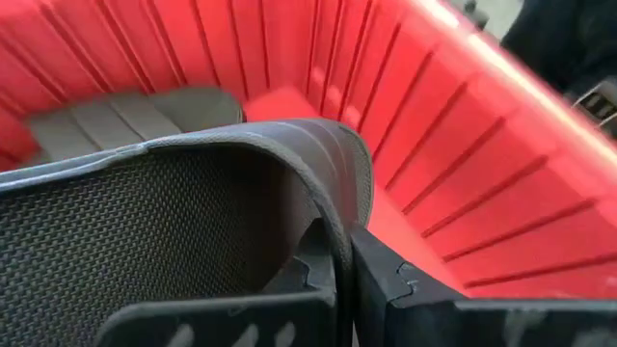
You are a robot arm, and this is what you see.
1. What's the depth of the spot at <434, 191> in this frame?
281 millimeters
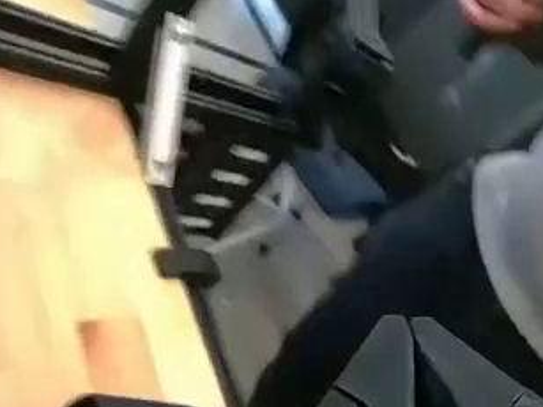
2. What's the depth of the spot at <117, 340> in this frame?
404 millimeters
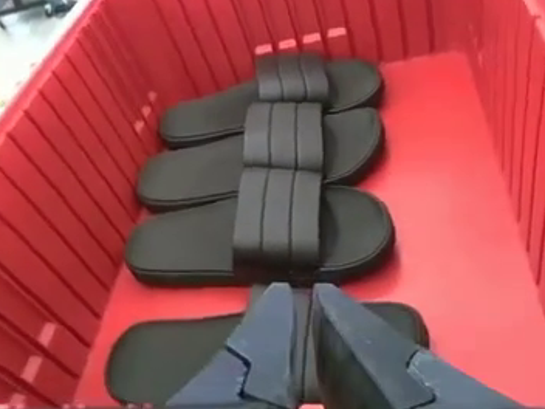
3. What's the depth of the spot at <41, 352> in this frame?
405 millimeters
